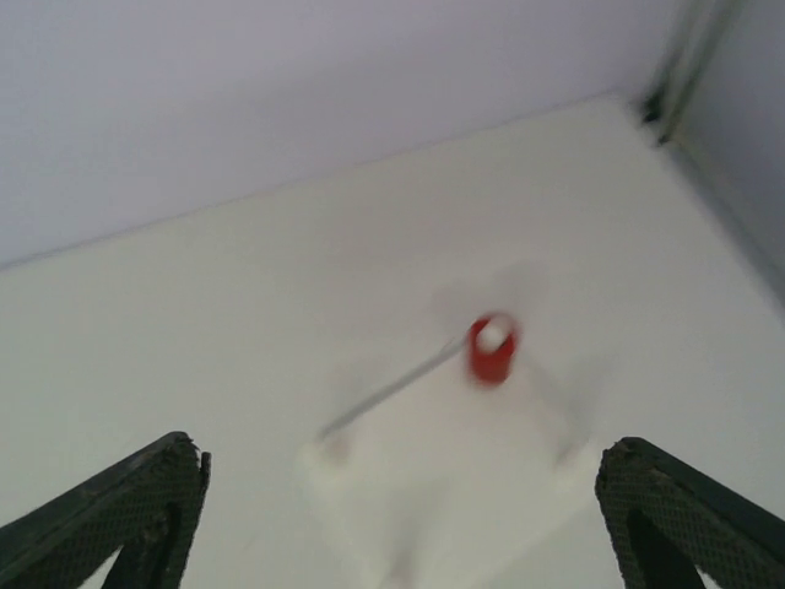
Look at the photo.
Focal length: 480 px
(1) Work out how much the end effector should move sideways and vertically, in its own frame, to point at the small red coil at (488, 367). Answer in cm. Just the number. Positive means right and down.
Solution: 5.7, 9.6
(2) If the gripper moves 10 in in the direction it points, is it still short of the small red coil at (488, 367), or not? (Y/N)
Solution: N
